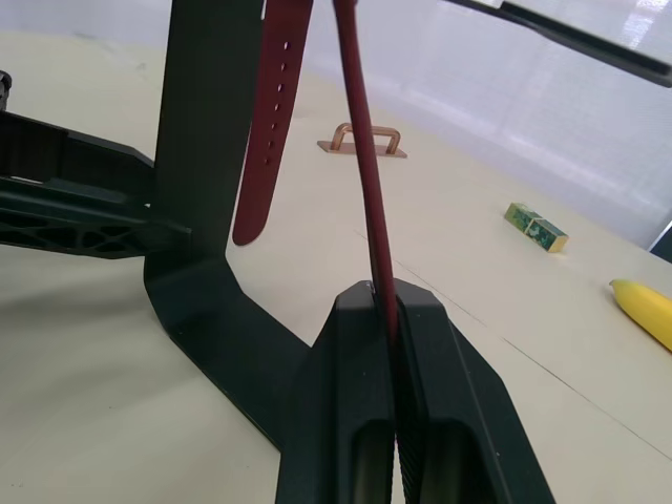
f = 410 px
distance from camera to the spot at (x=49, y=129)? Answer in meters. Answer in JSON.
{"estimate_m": 0.169}
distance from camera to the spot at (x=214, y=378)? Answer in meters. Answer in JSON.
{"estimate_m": 0.189}
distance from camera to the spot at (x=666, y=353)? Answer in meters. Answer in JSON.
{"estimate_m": 0.339}
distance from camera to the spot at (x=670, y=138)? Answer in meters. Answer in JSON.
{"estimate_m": 0.630}
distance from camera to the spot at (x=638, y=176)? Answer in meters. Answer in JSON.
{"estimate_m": 0.667}
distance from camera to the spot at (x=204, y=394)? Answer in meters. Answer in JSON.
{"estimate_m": 0.184}
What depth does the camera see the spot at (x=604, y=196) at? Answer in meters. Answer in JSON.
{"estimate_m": 0.703}
